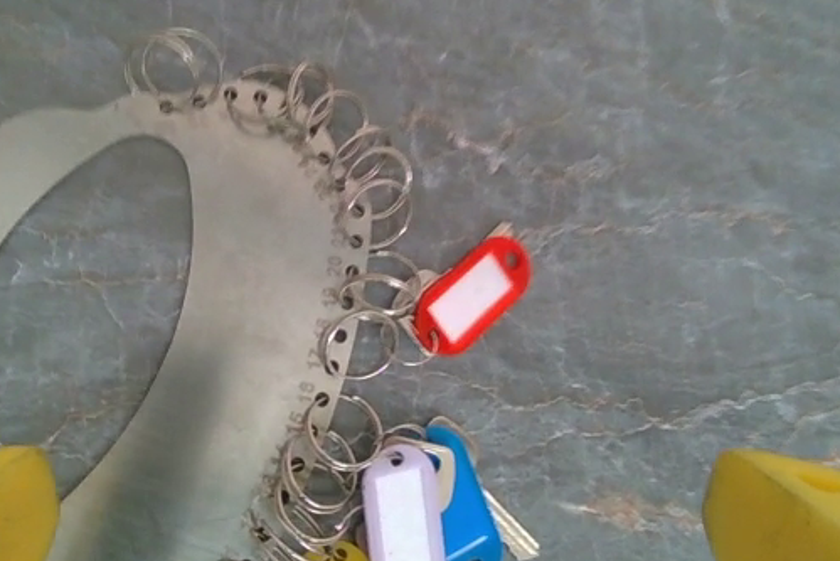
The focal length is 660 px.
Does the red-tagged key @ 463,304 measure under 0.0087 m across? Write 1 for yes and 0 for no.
0
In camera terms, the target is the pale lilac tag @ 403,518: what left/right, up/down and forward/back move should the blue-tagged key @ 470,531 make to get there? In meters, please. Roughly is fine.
Left: 0.02 m / up: 0.01 m / back: 0.01 m.
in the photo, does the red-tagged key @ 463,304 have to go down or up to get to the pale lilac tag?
Down.
